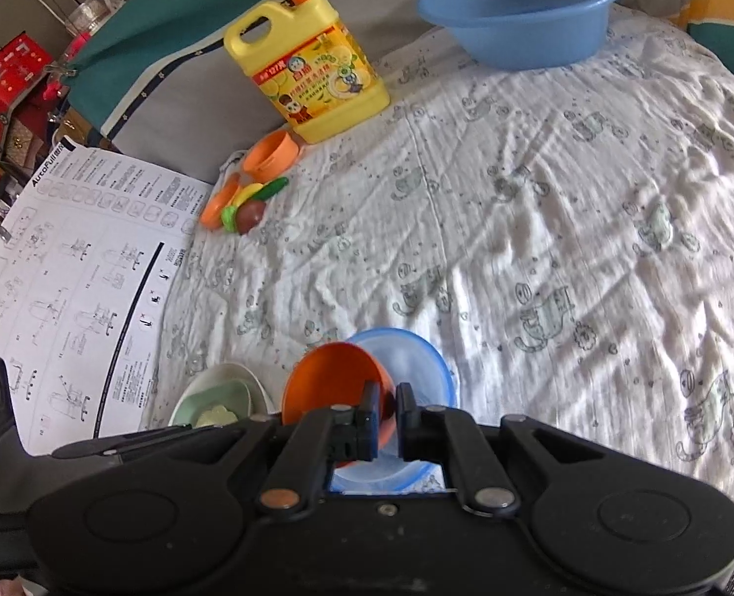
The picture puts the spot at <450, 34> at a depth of 0.44 meters.
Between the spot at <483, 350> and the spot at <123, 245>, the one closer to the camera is the spot at <483, 350>.
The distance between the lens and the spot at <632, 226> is 0.20 meters.
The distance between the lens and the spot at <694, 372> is 0.15 meters.
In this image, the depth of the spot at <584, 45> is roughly 0.29 meters.
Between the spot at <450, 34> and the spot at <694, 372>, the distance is 0.54 meters.
